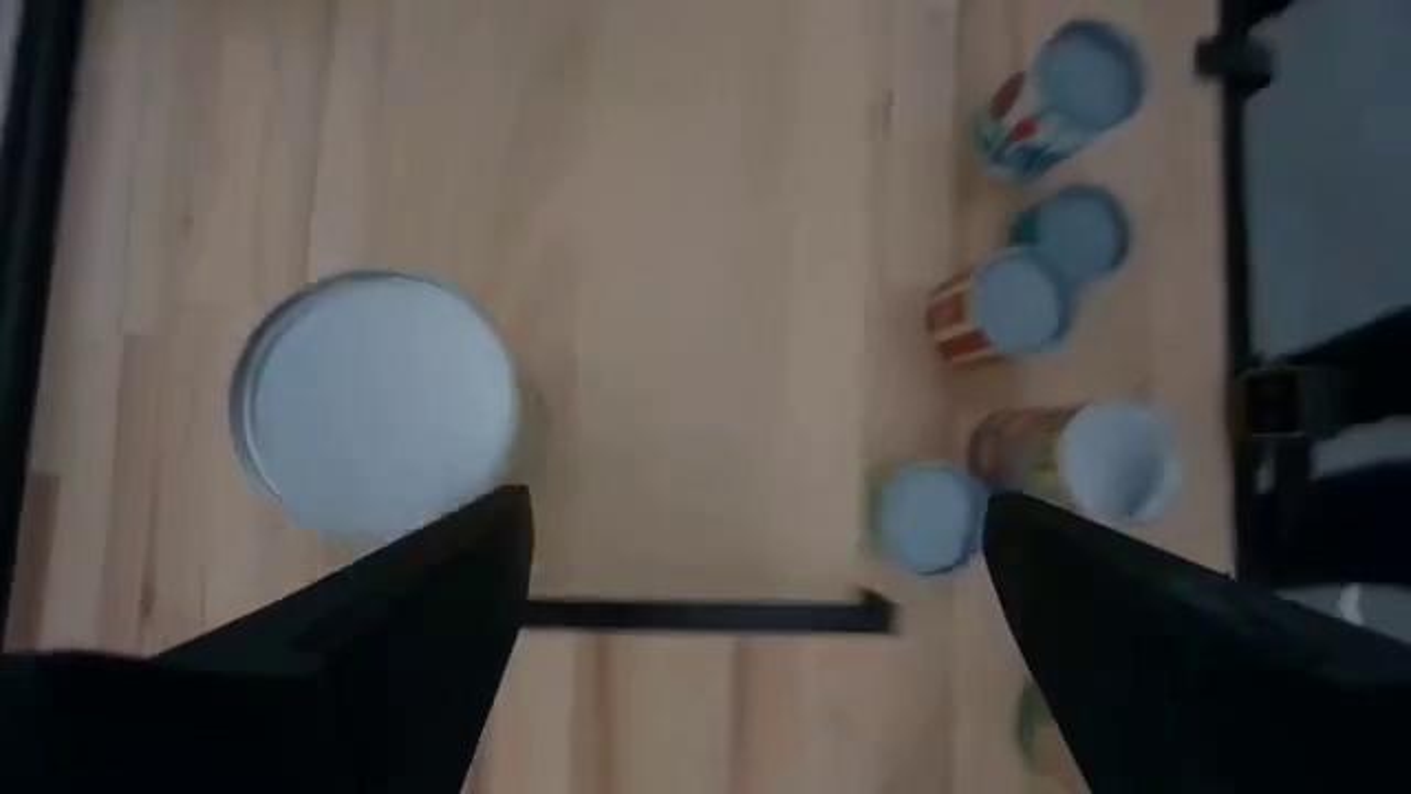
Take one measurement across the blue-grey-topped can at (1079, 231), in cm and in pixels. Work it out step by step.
True size ≈ 6.3 cm
Edges: (1041, 203), (1121, 261)
Apparent size = √((1121 − 1041)² + (261 − 203)²) = 99 px
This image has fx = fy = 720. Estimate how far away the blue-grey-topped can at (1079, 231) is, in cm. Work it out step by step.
Distance from the camera = focal length × true size ÷ apparent size = 720 × 6.3 ÷ 99 = 45.8 cm
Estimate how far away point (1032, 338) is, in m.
0.406
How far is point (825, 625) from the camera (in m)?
0.246
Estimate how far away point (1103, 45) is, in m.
0.397
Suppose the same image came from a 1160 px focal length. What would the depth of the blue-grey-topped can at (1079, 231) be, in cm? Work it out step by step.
Distance from the camera = focal length × true size ÷ apparent size = 1160 × 6.3 ÷ 99 = 73.8 cm
